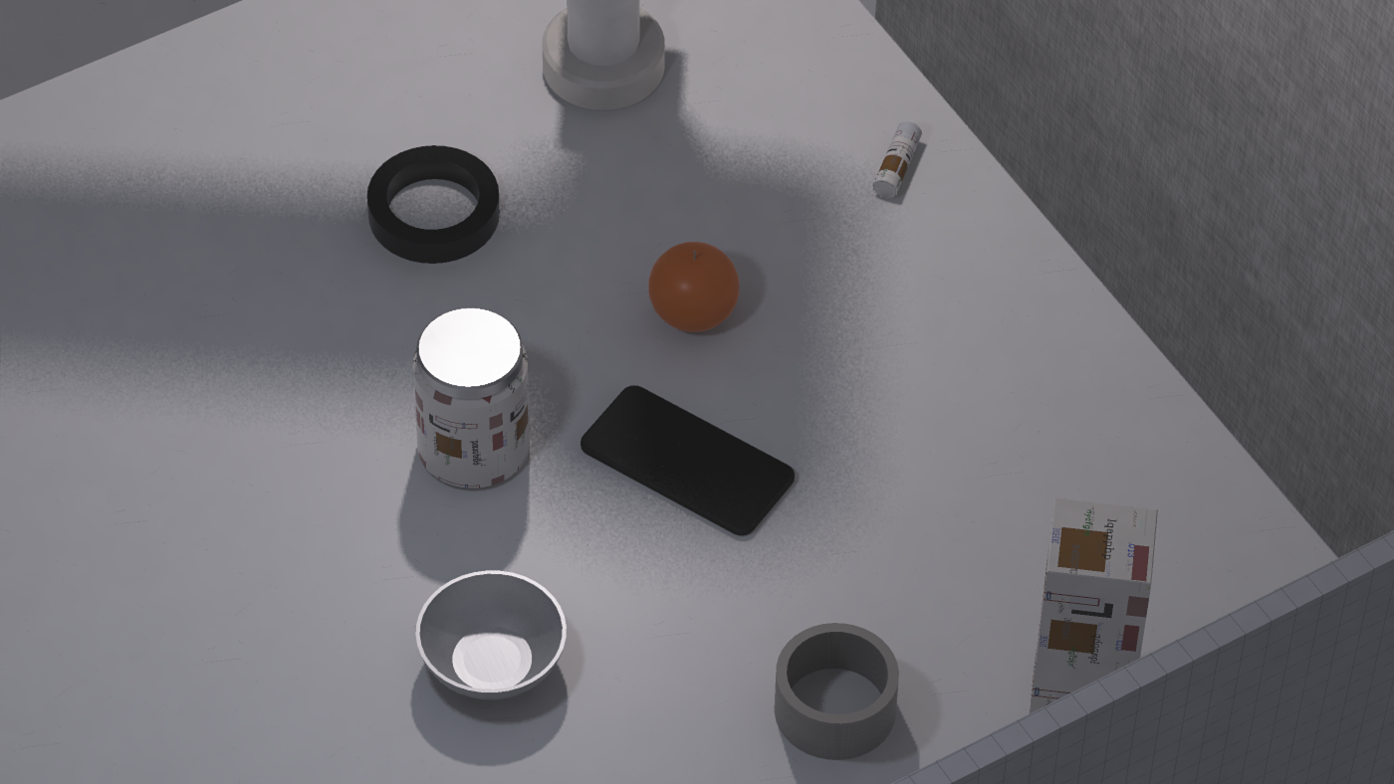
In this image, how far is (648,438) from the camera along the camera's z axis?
357.9 cm

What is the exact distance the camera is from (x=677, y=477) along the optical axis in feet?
11.664

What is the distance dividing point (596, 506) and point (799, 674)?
0.744 ft

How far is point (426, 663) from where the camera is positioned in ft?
11.157

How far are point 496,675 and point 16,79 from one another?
1556mm

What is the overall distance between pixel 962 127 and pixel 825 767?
659 millimetres

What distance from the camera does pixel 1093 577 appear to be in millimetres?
3254

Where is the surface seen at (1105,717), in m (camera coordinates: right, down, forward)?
(0.275, 0.219, 3.053)

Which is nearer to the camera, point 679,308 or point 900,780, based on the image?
point 900,780

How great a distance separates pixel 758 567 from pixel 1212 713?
494mm

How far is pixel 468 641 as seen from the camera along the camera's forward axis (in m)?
3.458

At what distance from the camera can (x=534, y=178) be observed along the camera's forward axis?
12.337ft

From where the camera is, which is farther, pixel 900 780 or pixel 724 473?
pixel 724 473

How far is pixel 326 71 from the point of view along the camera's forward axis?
12.576 ft

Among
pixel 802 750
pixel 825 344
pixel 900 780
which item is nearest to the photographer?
pixel 900 780

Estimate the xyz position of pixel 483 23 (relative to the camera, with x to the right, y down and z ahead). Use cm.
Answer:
(-18.2, -31.5, 387.0)

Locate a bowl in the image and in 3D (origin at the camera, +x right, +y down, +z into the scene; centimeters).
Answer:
(491,634), at (-15.7, 18.5, 346.3)

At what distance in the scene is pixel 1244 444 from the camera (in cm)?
408.5
